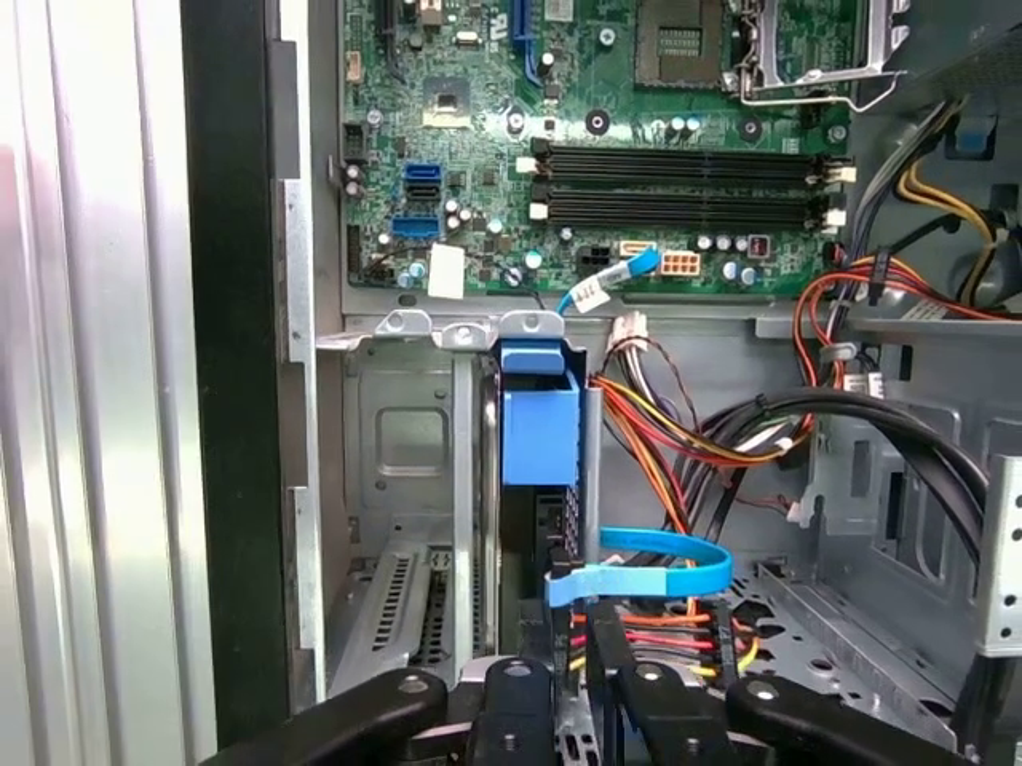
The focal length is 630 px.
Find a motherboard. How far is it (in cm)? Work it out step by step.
Pixel: (548, 139)
Edges: (342, 148), (845, 148)
Size in pixels = 845 - 342 = 503 px
Real size ~ 24.5 cm
Distance from the camera = focal length * real size / size in pixels = 630 * 24.5 / 503 = 30.7 cm
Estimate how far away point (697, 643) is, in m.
0.183
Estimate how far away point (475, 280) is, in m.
0.309
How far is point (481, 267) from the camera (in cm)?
30.8
